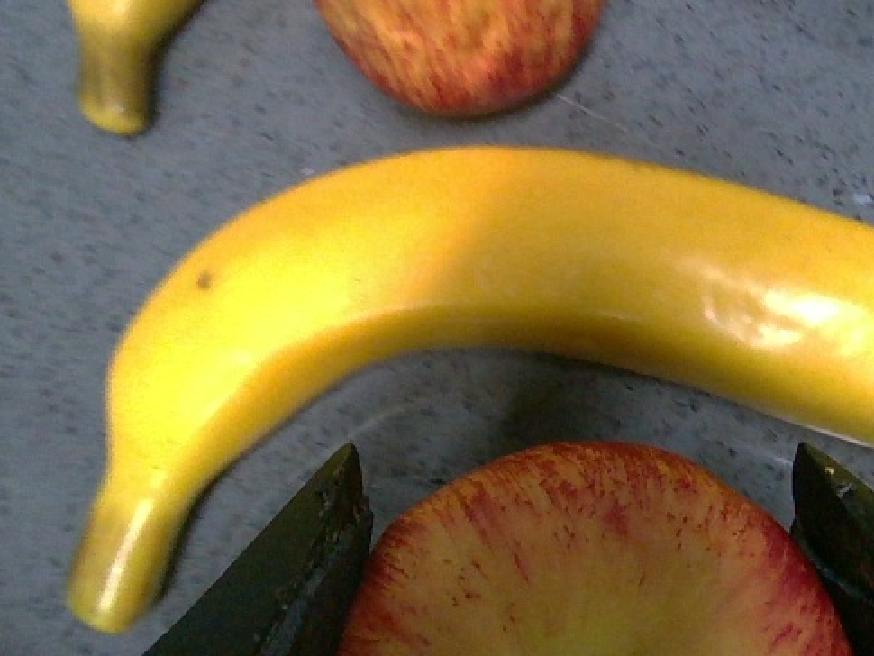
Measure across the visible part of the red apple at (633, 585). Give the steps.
Physical span ≈ 5.1 cm
Edge pixels: (363, 585), (820, 585)
Span in the image = 820 - 363 = 457 px
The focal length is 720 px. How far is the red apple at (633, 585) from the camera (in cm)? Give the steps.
Depth = focal length × physical span / span in the image = 720 × 5.1 / 457 = 8.0 cm
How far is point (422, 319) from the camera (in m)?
0.13
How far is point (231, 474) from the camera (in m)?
0.16
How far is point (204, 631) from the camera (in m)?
0.07
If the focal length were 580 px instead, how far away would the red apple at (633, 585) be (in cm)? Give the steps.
Depth = focal length × physical span / span in the image = 580 × 5.1 / 457 = 6.5 cm
